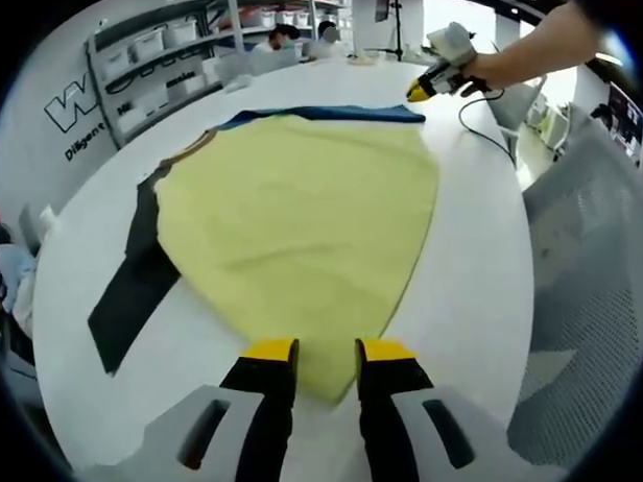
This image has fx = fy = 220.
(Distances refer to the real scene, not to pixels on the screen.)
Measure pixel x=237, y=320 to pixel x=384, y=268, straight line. approximately 4.4 in
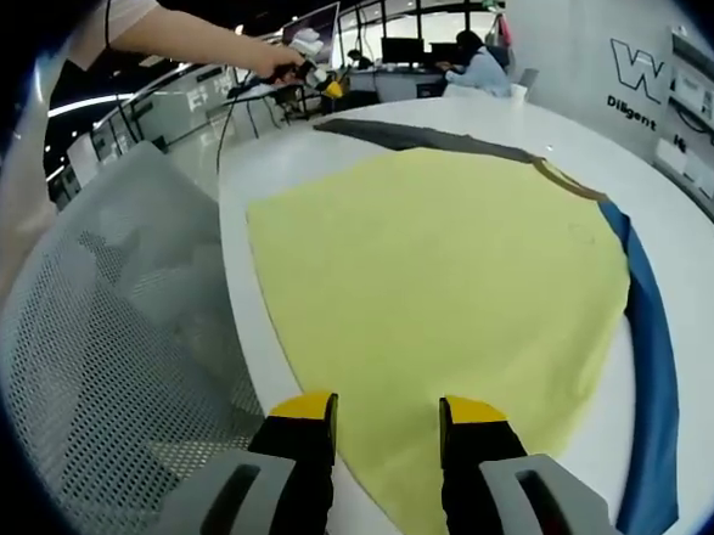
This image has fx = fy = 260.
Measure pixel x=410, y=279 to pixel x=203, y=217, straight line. approximately 10.7 in
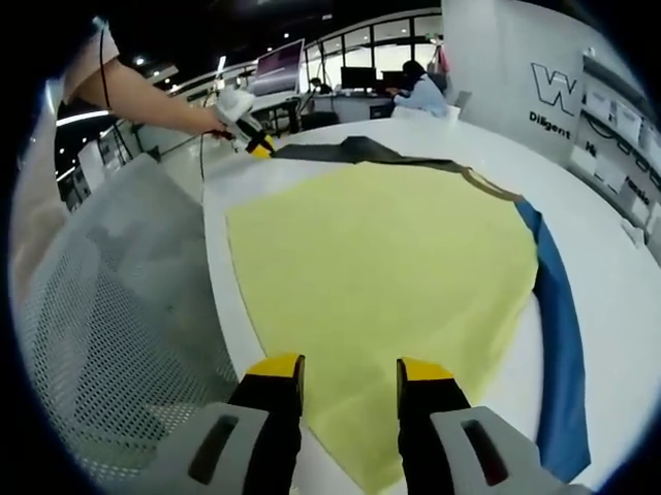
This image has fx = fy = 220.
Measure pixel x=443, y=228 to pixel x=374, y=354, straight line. approximately 6.4 in
